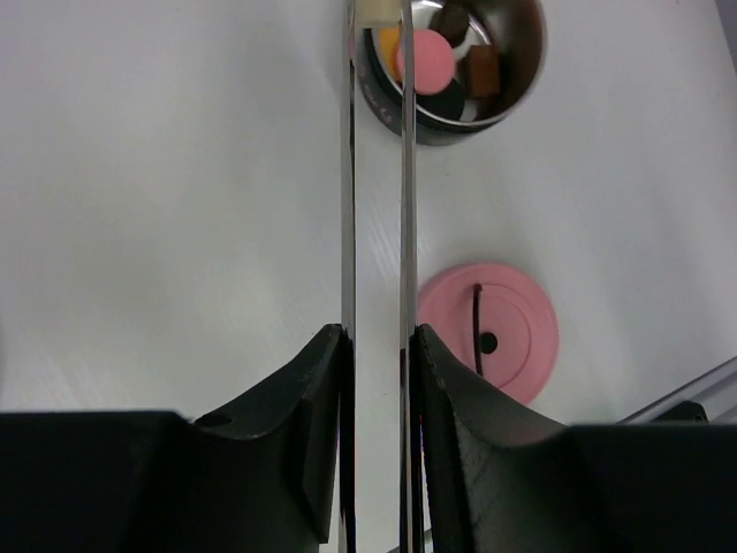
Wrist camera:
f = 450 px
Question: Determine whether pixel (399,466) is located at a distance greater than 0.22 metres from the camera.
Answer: Yep

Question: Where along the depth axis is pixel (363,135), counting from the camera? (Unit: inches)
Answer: 13.1 inches

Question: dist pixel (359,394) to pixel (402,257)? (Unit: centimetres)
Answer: 10.9 centimetres

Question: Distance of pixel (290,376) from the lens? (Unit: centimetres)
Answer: 10.0 centimetres

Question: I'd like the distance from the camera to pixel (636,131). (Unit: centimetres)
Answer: 38.0 centimetres

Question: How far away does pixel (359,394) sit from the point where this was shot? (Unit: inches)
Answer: 13.4 inches

